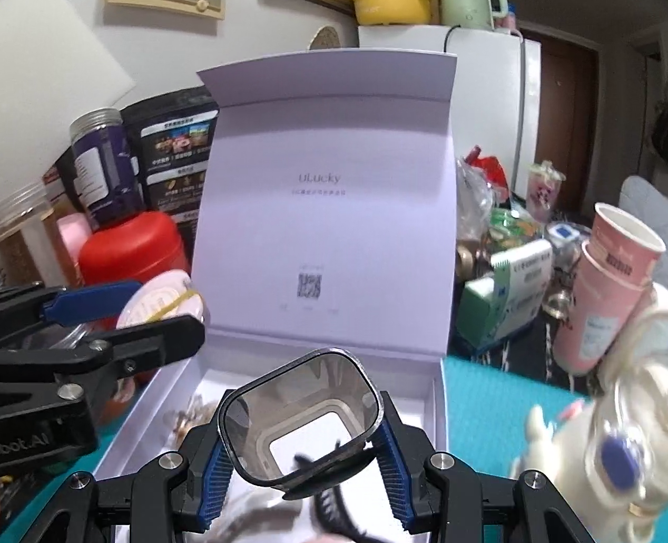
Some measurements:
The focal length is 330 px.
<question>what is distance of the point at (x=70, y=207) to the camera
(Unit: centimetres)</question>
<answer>28.4cm</answer>
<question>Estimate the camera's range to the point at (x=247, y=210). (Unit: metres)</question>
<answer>0.268m</answer>
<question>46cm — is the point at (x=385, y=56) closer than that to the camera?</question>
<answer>Yes</answer>
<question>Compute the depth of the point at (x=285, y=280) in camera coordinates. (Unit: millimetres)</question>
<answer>255mm</answer>
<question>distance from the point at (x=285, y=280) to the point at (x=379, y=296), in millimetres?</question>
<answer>74mm</answer>
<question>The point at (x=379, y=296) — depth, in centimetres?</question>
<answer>24.2cm</answer>
